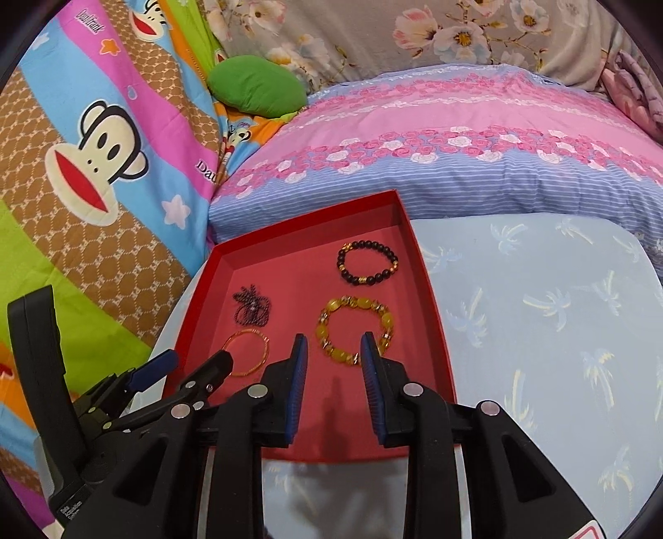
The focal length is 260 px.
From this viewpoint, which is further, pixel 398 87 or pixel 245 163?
pixel 398 87

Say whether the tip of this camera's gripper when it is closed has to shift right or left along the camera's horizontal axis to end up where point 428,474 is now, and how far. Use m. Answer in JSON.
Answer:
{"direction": "right", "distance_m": 0.020}

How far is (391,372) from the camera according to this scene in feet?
0.281

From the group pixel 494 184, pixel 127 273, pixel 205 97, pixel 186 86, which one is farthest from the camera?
pixel 205 97

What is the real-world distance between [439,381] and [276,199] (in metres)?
0.325

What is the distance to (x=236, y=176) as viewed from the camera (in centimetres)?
49.0

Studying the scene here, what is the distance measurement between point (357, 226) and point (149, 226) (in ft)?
1.023

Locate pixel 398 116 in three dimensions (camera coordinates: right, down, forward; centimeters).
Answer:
(13.2, -32.8, 43.3)

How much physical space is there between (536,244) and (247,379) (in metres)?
0.319

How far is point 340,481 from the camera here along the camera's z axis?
0.463 ft

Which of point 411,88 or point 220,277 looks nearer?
point 220,277

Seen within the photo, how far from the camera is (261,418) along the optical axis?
6.7 cm

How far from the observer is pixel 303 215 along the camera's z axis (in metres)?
0.278

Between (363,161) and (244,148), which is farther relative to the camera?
(244,148)

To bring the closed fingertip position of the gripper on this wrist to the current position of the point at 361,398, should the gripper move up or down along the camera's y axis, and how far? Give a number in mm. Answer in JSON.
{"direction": "down", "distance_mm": 54}

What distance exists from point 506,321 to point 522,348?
27 mm

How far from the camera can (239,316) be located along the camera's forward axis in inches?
11.01

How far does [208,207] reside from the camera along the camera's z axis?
43.0 centimetres

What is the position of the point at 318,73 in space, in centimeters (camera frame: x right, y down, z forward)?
(-5.9, -82.2, 78.3)

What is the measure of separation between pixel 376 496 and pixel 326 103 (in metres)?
0.916

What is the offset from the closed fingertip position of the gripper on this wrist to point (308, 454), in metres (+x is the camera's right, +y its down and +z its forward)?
(-0.019, 0.097, 0.032)

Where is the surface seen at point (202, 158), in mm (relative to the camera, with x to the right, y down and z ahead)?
(-270, -252, 443)

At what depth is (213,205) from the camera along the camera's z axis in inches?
17.04

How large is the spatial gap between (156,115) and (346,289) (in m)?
0.499

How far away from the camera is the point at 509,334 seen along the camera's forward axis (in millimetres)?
164

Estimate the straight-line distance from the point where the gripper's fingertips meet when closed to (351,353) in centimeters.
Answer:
8.4

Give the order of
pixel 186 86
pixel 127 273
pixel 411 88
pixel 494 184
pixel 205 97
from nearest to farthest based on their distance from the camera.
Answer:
pixel 494 184 < pixel 127 273 < pixel 186 86 < pixel 205 97 < pixel 411 88
